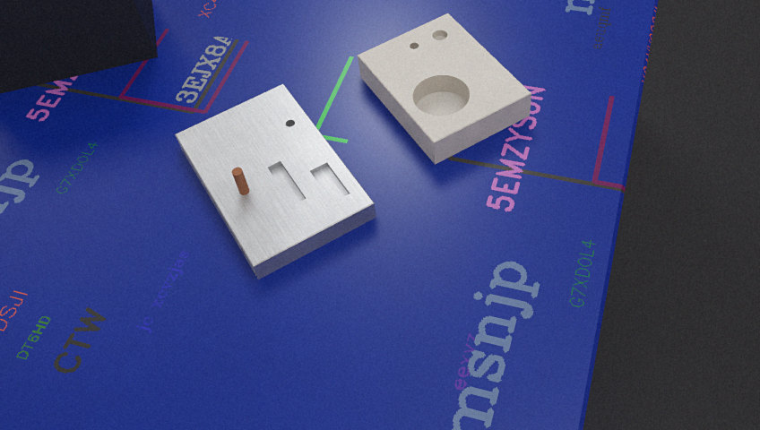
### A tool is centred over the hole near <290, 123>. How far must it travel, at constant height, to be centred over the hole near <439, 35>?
10.3 cm

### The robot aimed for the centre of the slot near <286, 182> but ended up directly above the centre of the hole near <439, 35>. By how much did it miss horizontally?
13.1 cm

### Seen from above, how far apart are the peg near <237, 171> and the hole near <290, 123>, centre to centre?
5.1 cm

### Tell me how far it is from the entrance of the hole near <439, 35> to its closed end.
0.4 cm

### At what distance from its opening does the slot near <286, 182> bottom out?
0.3 cm

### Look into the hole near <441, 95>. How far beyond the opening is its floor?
1.3 cm

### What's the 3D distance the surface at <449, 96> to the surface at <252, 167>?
11.9 cm

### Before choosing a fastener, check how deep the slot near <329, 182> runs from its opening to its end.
0.3 cm

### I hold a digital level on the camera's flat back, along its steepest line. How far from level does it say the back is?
37°

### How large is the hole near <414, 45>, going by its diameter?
0.6 cm

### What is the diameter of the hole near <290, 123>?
0.5 cm

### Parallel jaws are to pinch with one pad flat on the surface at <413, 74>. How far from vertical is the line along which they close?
0°

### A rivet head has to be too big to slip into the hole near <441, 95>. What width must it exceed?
3.1 cm

